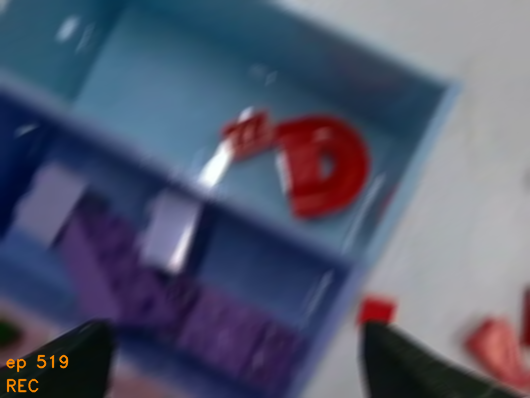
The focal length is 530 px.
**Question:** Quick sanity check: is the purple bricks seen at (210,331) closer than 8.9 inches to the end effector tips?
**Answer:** Yes

